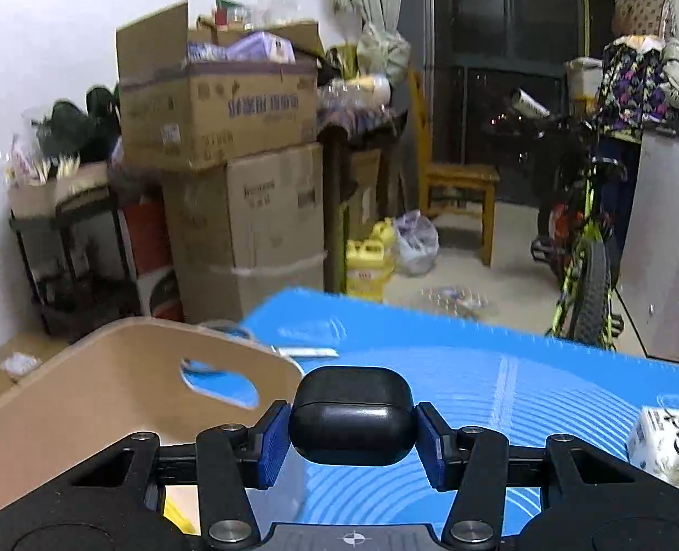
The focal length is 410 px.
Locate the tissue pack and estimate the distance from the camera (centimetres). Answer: (674, 449), 22.8 cm
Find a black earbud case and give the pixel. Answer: (354, 416)
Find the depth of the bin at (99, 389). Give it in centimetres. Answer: 30.1 cm
